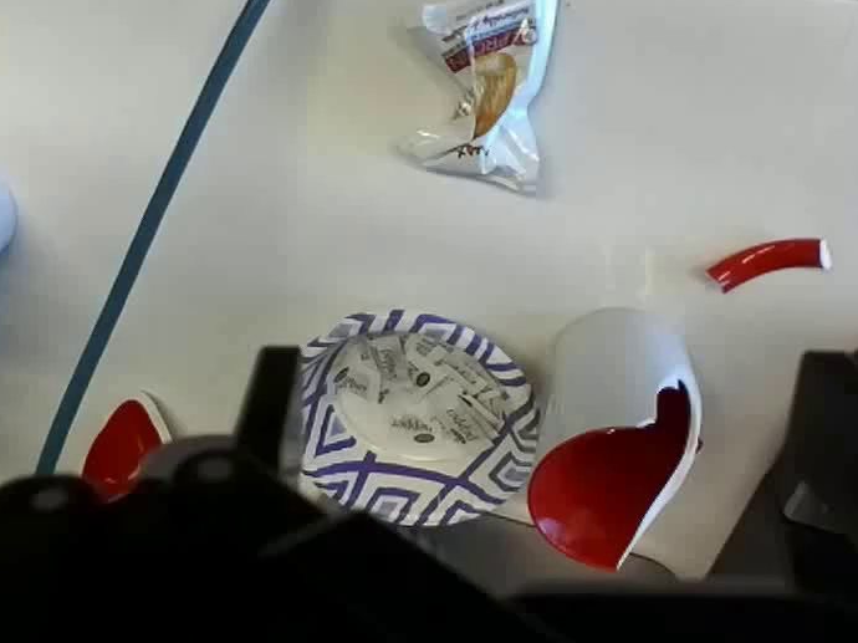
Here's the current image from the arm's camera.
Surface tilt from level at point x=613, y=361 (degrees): 84 deg
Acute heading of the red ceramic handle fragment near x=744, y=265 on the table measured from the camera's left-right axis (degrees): 23 deg
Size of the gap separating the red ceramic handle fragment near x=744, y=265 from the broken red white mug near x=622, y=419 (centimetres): 3.0 centimetres
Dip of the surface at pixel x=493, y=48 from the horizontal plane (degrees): 30 deg
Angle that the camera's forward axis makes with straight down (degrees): 35 deg
